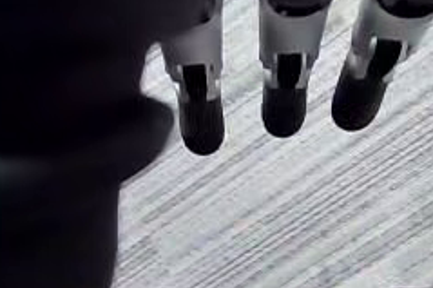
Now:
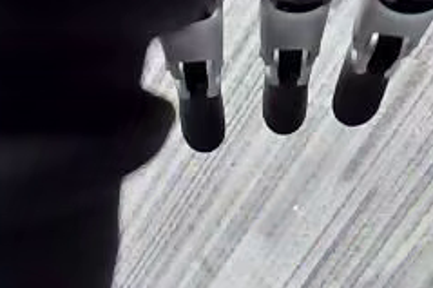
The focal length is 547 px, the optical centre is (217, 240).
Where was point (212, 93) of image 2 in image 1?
on the gripper
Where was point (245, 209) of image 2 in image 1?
[389, 236]
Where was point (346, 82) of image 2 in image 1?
on the gripper
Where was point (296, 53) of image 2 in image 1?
on the gripper
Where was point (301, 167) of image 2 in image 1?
out of view
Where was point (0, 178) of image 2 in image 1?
on the gripper
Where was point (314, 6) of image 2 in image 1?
on the gripper
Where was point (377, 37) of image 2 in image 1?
on the gripper
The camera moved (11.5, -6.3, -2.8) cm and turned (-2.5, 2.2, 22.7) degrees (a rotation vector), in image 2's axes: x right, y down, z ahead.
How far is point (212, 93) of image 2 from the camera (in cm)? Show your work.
Same point in image 1: it moves with the camera, so can't triangulate
Depth ≈ 16.0 cm
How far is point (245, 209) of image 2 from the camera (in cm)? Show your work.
Same point in image 1: (389, 236)
Lens distortion: small
Without the rotation = (389, 236) rotated by (2.5, -2.2, -22.7) degrees = (348, 151)
Disparity in x = 348 - 245 = 103 px
Pixels from centre = 348 - 217 = 131 px
Depth = (focal length × move right - pixels from centre × move ahead) / disparity = (547 × 11.5 - 131 × (-2.8)) / 103 = (6290.5 - (-366.8)) / 103 = 6657.3 / 103 = 64.6 cm
